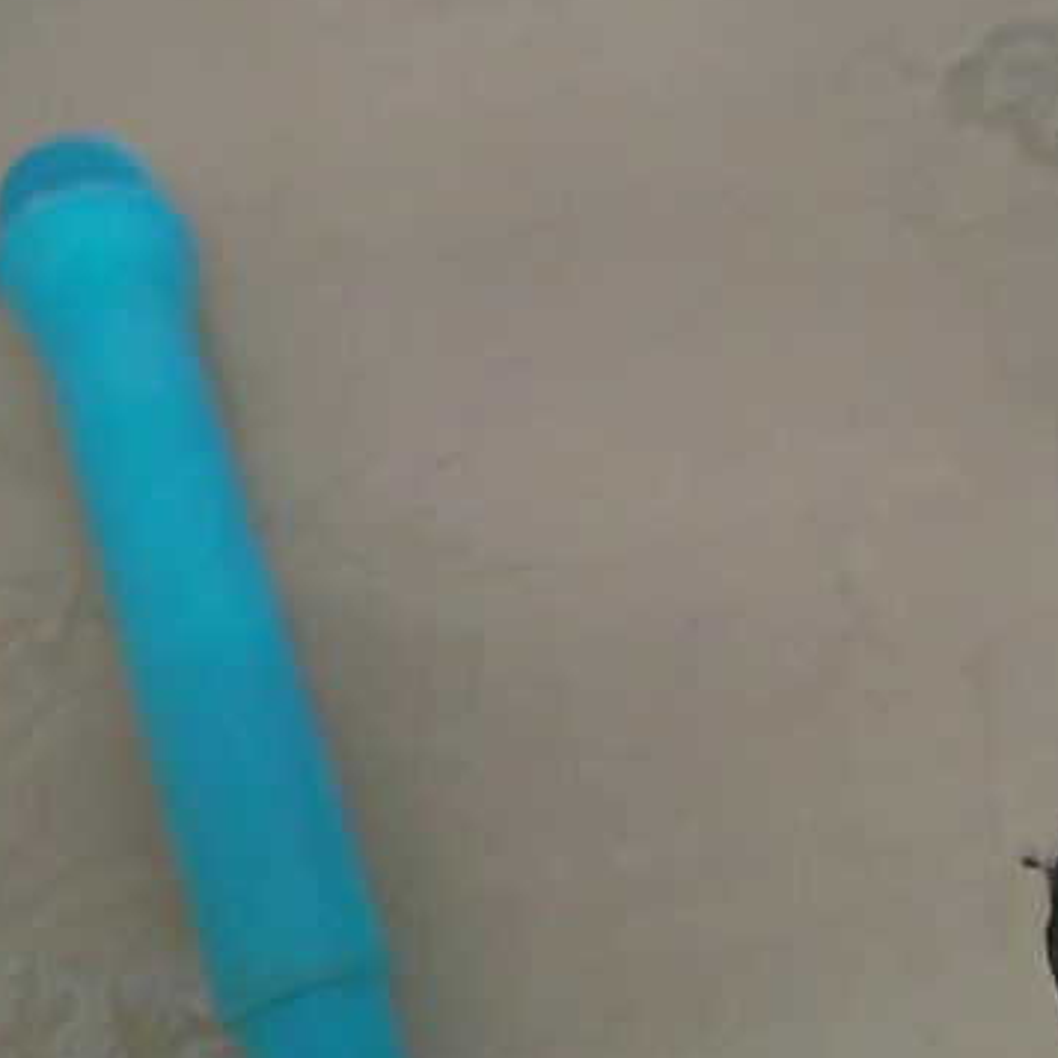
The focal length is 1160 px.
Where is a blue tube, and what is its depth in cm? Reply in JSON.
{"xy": [194, 649], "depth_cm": 22.1}
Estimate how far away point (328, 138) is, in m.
0.348
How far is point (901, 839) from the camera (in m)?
0.223
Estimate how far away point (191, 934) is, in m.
0.223
